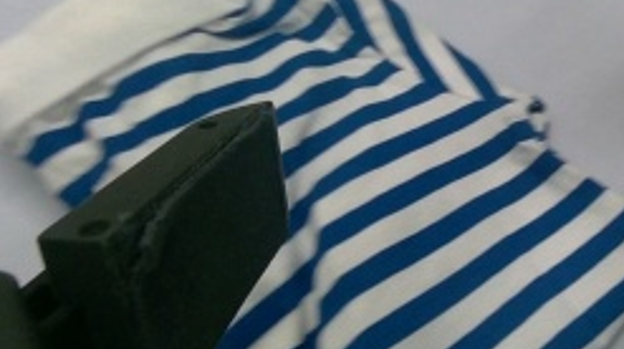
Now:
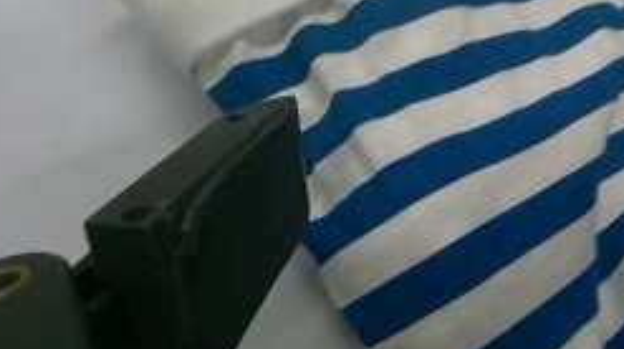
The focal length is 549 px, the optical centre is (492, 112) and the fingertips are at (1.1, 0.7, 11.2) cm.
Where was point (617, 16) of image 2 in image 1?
[325, 57]
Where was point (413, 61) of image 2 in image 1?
[155, 113]
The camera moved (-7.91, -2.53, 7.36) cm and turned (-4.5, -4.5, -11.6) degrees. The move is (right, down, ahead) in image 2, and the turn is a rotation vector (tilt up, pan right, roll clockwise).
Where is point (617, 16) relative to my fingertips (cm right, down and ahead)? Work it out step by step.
In image 1: (325, 57)
Lens distortion: small
Without the rotation = (325, 57) rotated by (4.5, 4.5, 11.6) degrees = (388, -13)
Disparity in x = 388 - 617 = -229 px
Pixels from centre = 388 - 492 = -104 px
Depth = (focal length · move right - pixels from centre · move ahead) / disparity = (549 · (-7.91) - (-104) · 7.36) / (-229) = (-4342.59 - (-765.44)) / (-229) = -3577.15 / (-229) = 15.6 cm
Right of the camera = (x - centre x) · depth / focal length = (617 - 492) · 15.6 / 549 = 3.6 cm
Down from the camera = (y - centre y) · depth / focal length = (16 - 112) · 15.6 / 549 = -2.7 cm
From the fingertips = (right, down, depth) - fingertips = (3.6, -2.7, 15.6) - (1.1, 0.7, 11.2) = (2.5, -3.4, 4.4) cm
If I closed now, would that point be between the fingertips? no
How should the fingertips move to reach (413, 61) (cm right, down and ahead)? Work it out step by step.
In image 1: (155, 113)
Lens distortion: small
Without the rotation = (155, 113) rotated by (4.5, 4.5, 11.6) degrees = (220, 10)
Disparity in x = 220 - 413 = -193 px
Pixels from centre = 220 - 492 = -272 px
Depth = (focal length · move right - pixels from centre · move ahead) / disparity = (549 · (-7.91) - (-272) · 7.36) / (-193) = (-4342.59 - (-2001.92)) / (-193) = -2340.67 / (-193) = 12.1 cm
Right of the camera = (x - centre x) · depth / focal length = (413 - 492) · 12.1 / 549 = -1.7 cm
Down from the camera = (y - centre y) · depth / focal length = (61 - 112) · 12.1 / 549 = -1.1 cm
From the fingertips = (right, down, depth) - fingertips = (-1.7, -1.1, 12.1) - (1.1, 0.7, 11.2) = (-2.8, -1.8, 0.9) cm
If I closed now, would that point be between the fingertips? maybe
